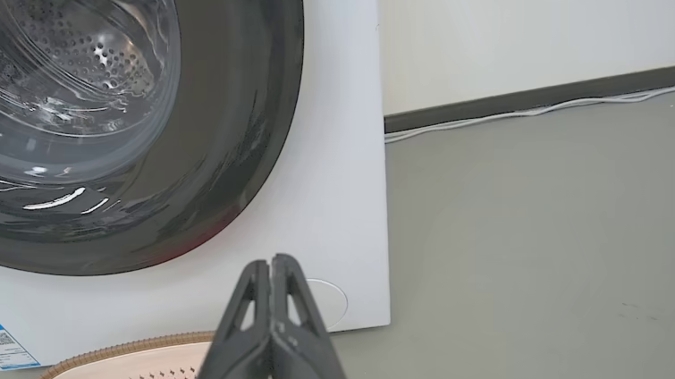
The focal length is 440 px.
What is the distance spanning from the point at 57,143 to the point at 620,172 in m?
0.827

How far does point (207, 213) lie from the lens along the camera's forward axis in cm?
39.8

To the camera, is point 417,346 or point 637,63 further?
point 637,63

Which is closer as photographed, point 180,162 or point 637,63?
point 180,162

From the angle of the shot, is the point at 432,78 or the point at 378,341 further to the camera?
the point at 432,78

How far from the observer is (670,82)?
919 millimetres

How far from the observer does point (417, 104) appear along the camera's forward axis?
90.2 centimetres

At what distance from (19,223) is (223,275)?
23.0 centimetres

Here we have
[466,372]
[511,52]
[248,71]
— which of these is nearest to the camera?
[248,71]

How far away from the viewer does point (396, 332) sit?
23.58 inches

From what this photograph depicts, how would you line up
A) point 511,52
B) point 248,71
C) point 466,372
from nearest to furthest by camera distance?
point 248,71, point 466,372, point 511,52

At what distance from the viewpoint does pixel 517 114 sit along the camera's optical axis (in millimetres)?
945

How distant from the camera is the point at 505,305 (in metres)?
0.615

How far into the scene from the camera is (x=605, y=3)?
0.813m

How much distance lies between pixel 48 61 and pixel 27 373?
0.514 meters

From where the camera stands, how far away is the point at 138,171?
38.1cm

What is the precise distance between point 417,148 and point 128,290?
0.610 metres

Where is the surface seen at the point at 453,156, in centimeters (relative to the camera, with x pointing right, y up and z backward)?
(21.5, 6.1, -87.3)

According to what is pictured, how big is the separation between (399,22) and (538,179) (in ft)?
1.167

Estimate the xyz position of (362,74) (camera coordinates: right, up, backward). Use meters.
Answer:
(0.020, 0.098, -0.385)

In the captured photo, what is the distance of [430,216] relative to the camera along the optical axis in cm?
75.8

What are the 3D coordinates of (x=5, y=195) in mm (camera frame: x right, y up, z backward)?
(-330, -6, -388)

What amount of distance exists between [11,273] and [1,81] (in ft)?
0.780
